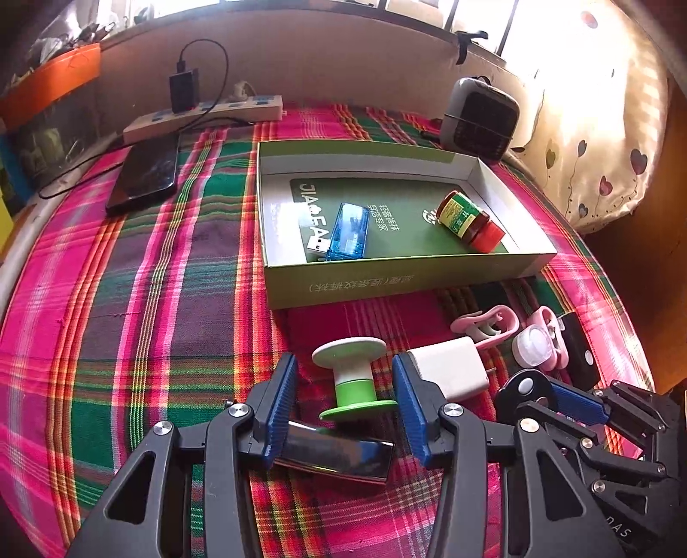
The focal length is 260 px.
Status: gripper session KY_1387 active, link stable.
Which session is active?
KY_1387
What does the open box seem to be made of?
Cardboard
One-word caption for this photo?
Tabletop
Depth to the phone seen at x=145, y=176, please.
roughly 18.9 cm
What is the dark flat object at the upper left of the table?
It looks like a black smartphone.
